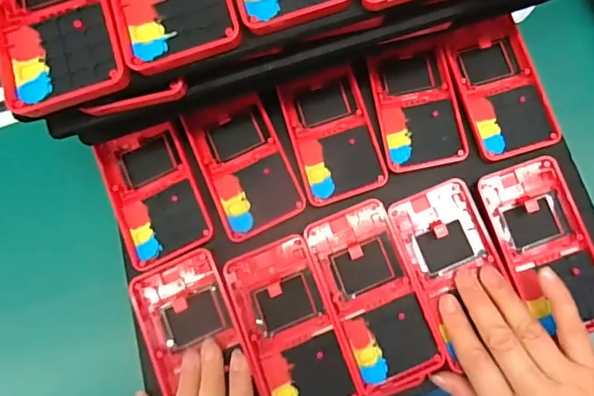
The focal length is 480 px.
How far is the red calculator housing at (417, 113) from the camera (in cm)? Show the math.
Endpoints: (404, 45), (431, 167)
Real size ≈ 9.7 cm
Size in pixels = √((431 − 404)² + (167 − 45)²) = 125 px
Distance from the camera = focal length × real size ÷ size in pixels = 480 × 9.7 ÷ 125 = 37.2 cm
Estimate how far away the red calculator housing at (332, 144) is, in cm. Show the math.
Endpoints: (312, 74), (350, 197)
Real size ≈ 10.0 cm
Size in pixels = √((350 − 312)² + (197 − 74)²) = 129 px
Distance from the camera = focal length × real size ÷ size in pixels = 480 × 10.0 ÷ 129 = 37.2 cm
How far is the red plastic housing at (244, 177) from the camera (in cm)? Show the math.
Endpoints: (216, 105), (268, 229)
Real size ≈ 10.4 cm
Size in pixels = √((268 − 216)² + (229 − 105)²) = 134 px
Distance from the camera = focal length × real size ÷ size in pixels = 480 × 10.4 ÷ 134 = 37.3 cm
